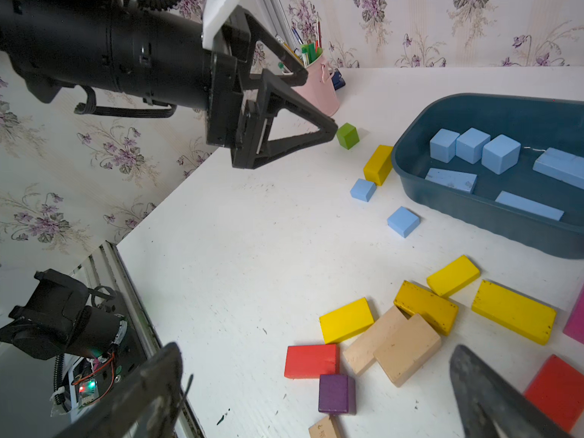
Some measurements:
Query: What distance separates the spot at pixel (375, 8) from the camera? Roughly is fine.
Result: Approximately 56 centimeters
Query: Which object has the greater depth, the spot at pixel (216, 329) or the spot at pixel (117, 399)?
Result: The spot at pixel (216, 329)
Query: Would you say the spot at pixel (199, 57) lies more than 10 centimeters from where the camera is? Write 1 for yes and 0 for no.
Result: 1
Query: Depth reading at the spot at pixel (290, 107)? Roughly is fine.
Result: Approximately 19 centimeters
Query: How far off is the spot at pixel (86, 77) from whoever took this picture? Roughly is fine.
Result: Approximately 19 centimeters
Query: Estimate how far from the lens the spot at pixel (160, 393) is. Roughly is fine.
Result: Approximately 9 centimeters
